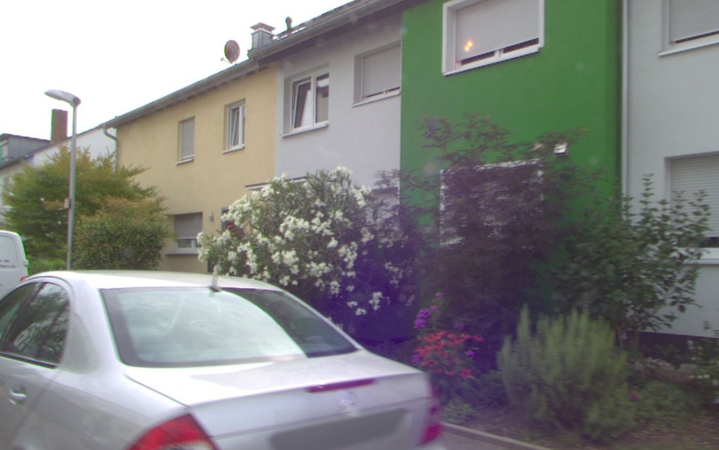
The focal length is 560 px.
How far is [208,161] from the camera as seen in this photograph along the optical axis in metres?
15.7

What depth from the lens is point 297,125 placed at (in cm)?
1346

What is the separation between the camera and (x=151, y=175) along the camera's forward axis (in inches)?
718

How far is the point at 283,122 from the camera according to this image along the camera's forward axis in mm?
13258

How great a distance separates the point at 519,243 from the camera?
635 cm

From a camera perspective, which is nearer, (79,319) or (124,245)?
(79,319)

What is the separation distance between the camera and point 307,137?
41.2 feet

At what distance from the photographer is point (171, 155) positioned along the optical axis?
17339 millimetres

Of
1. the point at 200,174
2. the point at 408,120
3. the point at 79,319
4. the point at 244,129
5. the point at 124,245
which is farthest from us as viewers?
the point at 200,174

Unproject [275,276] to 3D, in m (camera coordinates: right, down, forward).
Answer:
(-0.96, 0.57, 6.47)

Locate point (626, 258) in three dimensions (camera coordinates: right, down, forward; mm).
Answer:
(2609, 315, 5366)

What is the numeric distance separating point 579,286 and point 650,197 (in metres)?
2.26

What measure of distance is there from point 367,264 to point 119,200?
792 centimetres

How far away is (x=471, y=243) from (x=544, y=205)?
0.92 m

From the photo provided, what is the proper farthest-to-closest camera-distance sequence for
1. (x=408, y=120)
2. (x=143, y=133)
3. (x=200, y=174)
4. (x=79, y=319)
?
(x=143, y=133)
(x=200, y=174)
(x=408, y=120)
(x=79, y=319)

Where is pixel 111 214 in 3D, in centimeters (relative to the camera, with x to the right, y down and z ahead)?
(-602, -23, 1392)

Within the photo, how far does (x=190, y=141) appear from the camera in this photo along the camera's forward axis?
1676cm

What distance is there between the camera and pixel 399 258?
8503 mm

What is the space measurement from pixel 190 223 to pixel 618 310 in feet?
44.6

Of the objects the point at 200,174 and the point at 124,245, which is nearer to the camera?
the point at 124,245

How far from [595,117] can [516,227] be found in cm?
203

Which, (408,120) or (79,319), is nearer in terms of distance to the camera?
(79,319)

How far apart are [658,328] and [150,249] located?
9.18 m
